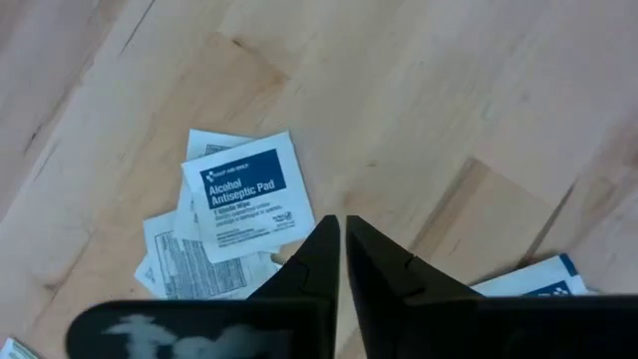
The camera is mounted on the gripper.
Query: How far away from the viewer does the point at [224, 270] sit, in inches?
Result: 5.8 inches.
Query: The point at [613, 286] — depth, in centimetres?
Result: 13.9 centimetres.
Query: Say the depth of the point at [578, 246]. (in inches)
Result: 5.5 inches.
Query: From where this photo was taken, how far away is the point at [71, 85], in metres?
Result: 0.161 metres.
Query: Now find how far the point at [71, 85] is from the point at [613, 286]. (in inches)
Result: 10.5 inches.
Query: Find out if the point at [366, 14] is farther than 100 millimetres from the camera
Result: Yes.
